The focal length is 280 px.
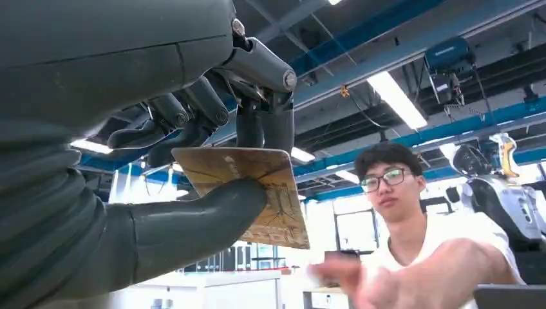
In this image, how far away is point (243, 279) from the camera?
1.770ft
